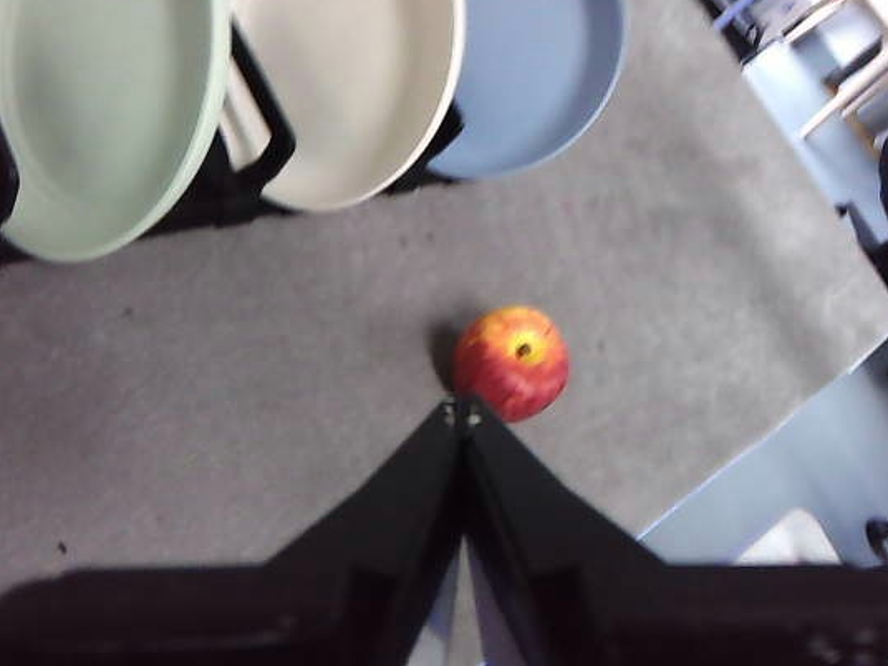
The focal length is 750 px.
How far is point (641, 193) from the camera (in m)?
0.73
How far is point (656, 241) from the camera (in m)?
0.70
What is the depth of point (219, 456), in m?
0.40
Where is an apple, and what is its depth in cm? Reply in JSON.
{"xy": [509, 360], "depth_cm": 45.5}
